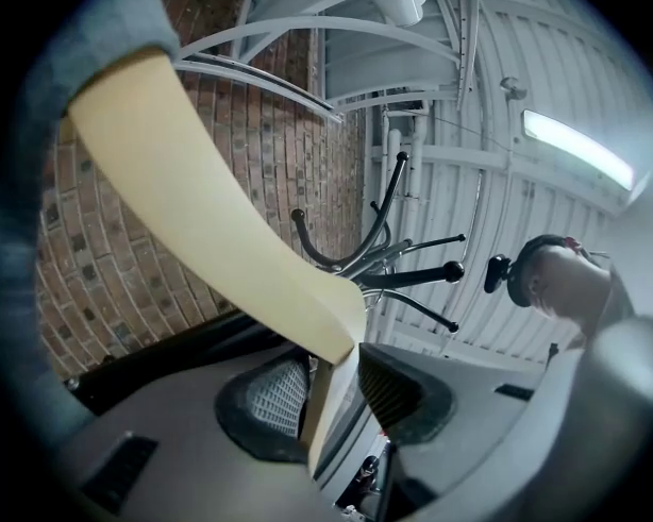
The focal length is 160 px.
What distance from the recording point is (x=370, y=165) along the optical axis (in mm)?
1268

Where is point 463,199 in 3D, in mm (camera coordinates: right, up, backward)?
(1191, 552, -1093)

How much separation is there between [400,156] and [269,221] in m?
0.543

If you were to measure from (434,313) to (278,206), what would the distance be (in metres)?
0.658

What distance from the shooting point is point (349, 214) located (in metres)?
1.166

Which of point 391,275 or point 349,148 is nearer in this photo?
point 391,275

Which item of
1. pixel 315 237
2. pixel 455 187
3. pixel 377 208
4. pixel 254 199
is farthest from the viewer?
pixel 455 187

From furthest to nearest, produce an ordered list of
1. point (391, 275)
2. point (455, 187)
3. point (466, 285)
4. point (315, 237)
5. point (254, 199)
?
point (466, 285) → point (455, 187) → point (315, 237) → point (254, 199) → point (391, 275)

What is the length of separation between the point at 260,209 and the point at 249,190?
0.084 metres

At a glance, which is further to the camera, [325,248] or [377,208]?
[325,248]

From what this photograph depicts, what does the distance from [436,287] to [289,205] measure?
165.1 centimetres

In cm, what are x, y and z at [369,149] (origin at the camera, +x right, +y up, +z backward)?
(36.0, 96.2, -119.2)

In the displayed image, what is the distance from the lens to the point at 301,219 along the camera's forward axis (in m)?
0.245

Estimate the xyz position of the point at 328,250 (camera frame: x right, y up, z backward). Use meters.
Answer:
(0.010, 0.069, -1.042)

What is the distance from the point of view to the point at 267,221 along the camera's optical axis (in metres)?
0.629

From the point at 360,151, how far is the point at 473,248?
4.324 feet

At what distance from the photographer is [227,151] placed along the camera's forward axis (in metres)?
0.425

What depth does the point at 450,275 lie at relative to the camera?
12.8 cm

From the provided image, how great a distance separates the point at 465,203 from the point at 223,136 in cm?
170.1

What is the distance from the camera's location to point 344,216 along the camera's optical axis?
111.3 centimetres

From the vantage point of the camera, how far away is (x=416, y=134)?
2.842ft

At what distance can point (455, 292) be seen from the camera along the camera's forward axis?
1370mm

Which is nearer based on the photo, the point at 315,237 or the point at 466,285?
the point at 315,237
